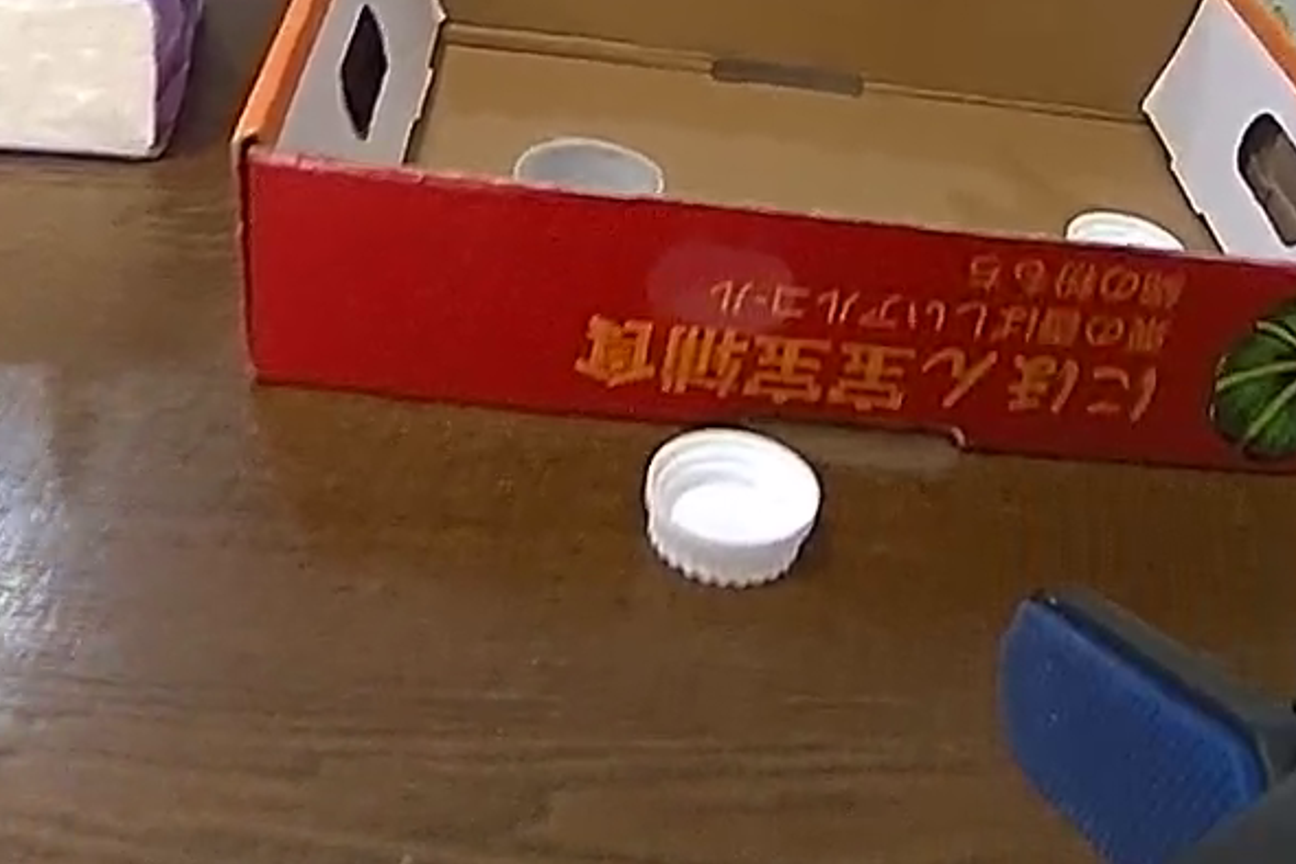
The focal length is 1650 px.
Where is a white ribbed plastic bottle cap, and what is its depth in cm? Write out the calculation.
Position in the image: (733, 503)
Edge pixels: (645, 508), (819, 508)
Size in the image = 819 - 645 = 174 px
Real size: about 4.1 cm
Depth = focal length * real size / size in the image = 1650 * 4.1 / 174 = 38.9 cm
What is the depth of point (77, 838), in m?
0.297
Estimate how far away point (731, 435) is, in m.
0.426
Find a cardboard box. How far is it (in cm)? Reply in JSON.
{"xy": [880, 128], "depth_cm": 58.7}
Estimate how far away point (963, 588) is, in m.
0.378
